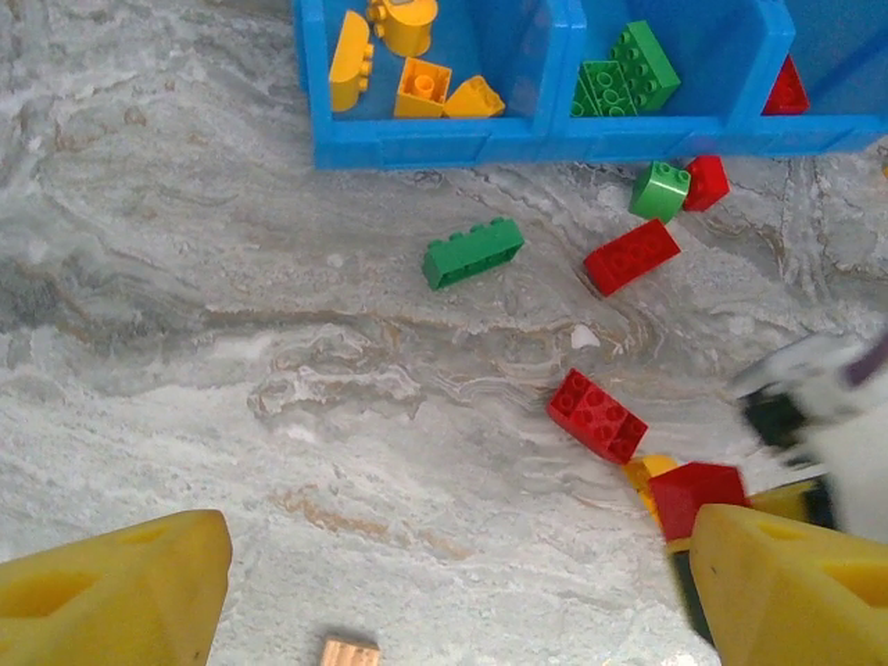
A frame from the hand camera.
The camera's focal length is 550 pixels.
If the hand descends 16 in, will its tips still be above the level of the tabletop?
No.

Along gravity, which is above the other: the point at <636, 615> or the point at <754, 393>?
The point at <754, 393>.

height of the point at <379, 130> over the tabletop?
~2 in.

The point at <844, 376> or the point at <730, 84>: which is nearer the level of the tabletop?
The point at <730, 84>.

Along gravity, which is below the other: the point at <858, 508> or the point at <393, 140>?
The point at <393, 140>.

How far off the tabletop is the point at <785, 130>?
~2 in.

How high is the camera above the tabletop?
~14 in.

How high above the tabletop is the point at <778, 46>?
~4 in.

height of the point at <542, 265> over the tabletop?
~0 in.

